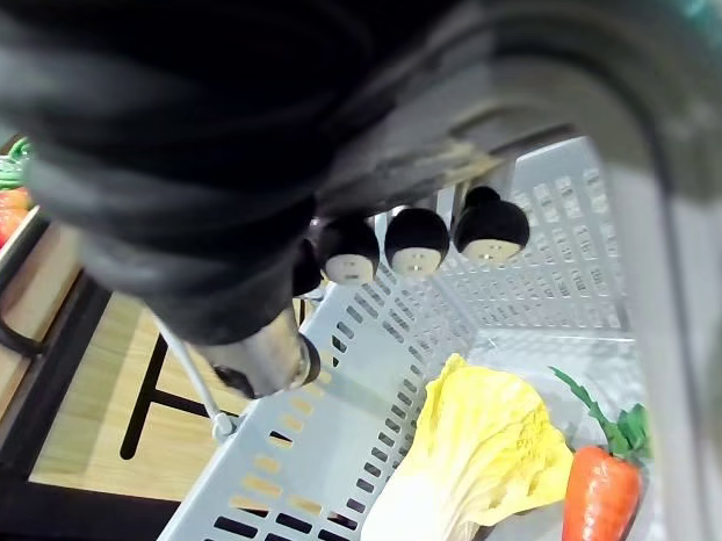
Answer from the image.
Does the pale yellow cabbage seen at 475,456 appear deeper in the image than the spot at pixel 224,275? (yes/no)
yes
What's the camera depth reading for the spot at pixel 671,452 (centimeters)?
6.1 cm
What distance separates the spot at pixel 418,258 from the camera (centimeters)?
11.3 cm
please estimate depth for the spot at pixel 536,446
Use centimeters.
24.7 cm
